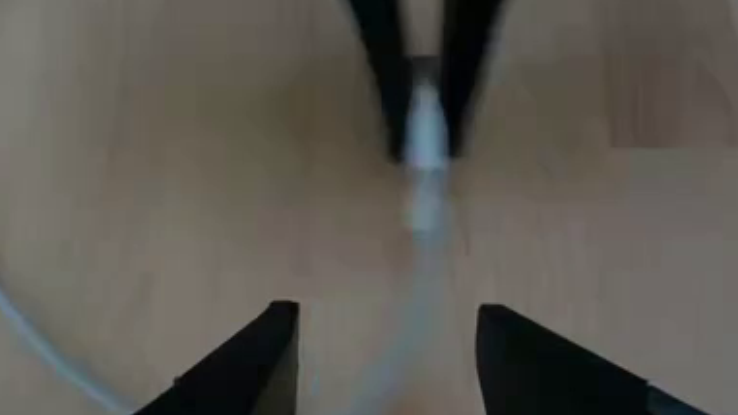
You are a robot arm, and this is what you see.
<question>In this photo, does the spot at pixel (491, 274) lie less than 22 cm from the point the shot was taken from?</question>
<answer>Yes</answer>
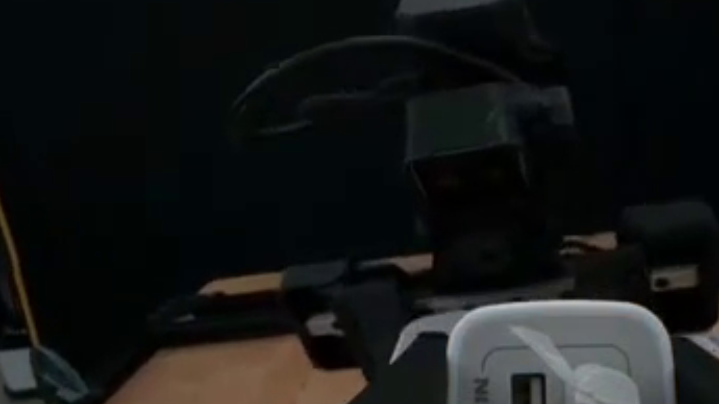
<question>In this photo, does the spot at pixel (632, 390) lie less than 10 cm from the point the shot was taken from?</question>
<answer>Yes</answer>
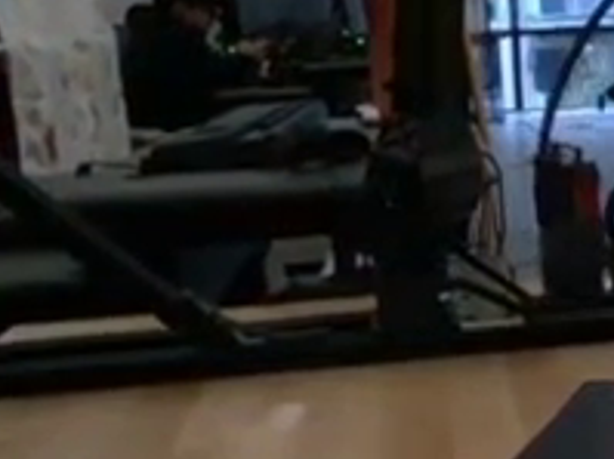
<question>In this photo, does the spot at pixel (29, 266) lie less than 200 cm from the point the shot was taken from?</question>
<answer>Yes</answer>
